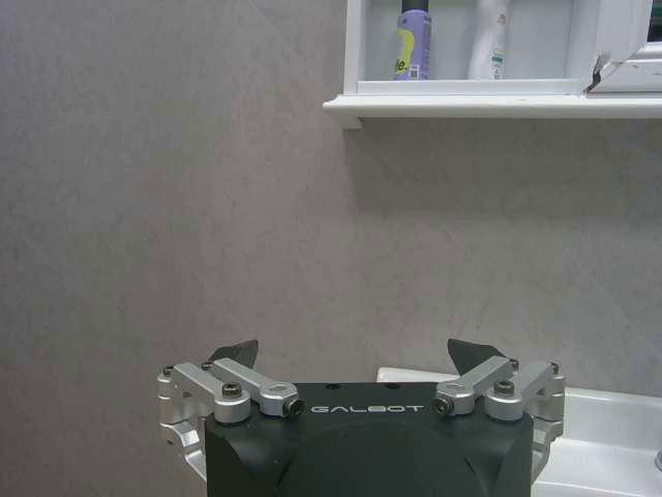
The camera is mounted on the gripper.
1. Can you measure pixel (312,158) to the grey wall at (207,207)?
about 19.4 centimeters
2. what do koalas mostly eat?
koalas mostly eat eucalyptus leaves.
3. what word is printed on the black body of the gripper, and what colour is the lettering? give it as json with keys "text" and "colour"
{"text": "GALBOT", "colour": "white"}
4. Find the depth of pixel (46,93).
about 69.2 centimeters
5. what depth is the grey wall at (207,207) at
about 66.2 centimeters
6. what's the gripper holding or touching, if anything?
nothing at all
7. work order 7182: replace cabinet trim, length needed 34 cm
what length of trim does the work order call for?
34 cm
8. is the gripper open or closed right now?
it's open
